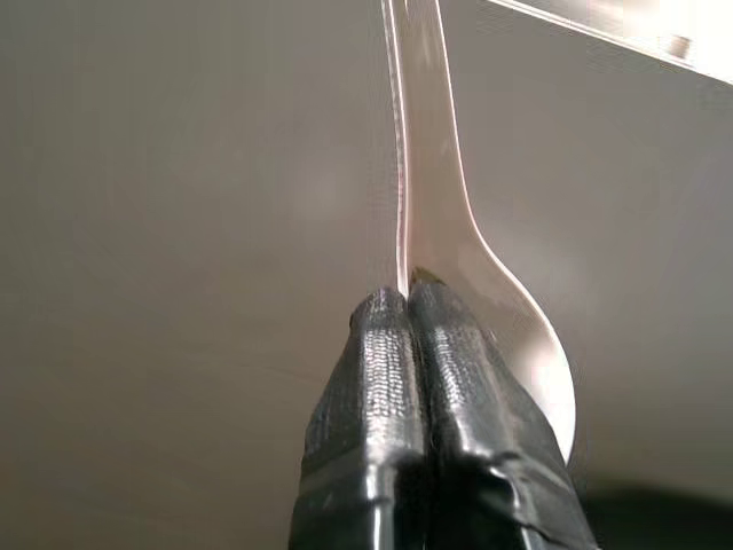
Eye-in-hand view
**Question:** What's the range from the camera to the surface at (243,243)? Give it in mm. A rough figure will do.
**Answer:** 261

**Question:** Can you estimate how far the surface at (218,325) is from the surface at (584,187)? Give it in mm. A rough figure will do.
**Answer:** 226

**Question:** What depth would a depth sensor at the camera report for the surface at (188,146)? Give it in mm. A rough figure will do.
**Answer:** 230

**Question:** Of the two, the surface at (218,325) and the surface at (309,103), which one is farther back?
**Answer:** surface at (218,325)

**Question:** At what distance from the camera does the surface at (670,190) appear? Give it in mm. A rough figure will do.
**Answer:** 226

